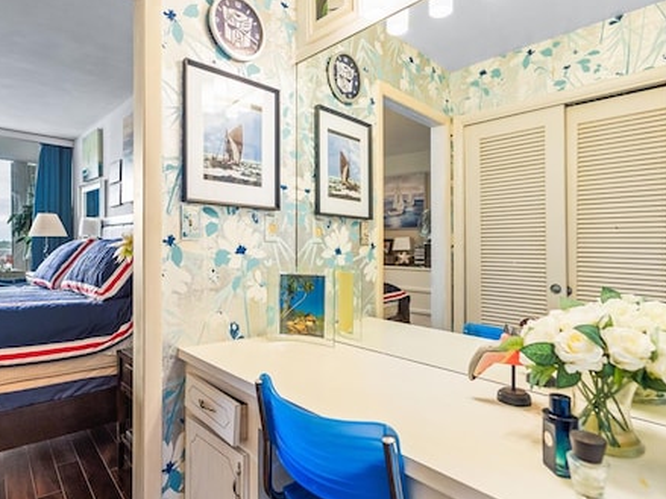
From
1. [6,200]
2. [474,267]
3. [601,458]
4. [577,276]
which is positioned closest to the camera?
[601,458]

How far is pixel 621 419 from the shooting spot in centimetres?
82

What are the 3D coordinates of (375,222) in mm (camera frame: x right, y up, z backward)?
(158, 108, -1578)

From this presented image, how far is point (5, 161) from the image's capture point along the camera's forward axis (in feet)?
15.5

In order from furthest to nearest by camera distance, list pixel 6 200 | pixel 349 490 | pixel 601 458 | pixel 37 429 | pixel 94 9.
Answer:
pixel 6 200 → pixel 94 9 → pixel 37 429 → pixel 349 490 → pixel 601 458

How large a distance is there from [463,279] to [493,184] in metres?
0.31

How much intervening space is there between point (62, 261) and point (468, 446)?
323 centimetres

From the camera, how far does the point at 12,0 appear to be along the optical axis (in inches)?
86.7

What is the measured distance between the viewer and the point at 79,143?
191 inches

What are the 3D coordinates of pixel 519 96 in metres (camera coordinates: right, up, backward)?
(0.53, 0.44, -1.19)

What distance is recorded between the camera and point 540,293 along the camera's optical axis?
1.16m

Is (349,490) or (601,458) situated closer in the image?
(601,458)

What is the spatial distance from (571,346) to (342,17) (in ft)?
4.76

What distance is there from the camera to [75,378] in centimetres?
198

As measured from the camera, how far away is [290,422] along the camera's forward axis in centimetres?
88

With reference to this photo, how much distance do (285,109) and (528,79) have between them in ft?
3.25

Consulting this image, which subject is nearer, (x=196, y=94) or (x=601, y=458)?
(x=601, y=458)

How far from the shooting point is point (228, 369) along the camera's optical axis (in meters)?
1.22

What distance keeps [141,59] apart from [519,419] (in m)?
1.57

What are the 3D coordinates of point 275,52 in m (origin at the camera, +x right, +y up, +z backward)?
(-0.26, 0.87, -1.73)

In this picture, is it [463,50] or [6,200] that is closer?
[463,50]

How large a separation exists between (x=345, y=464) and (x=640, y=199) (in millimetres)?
888

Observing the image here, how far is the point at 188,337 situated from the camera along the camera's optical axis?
1483 millimetres
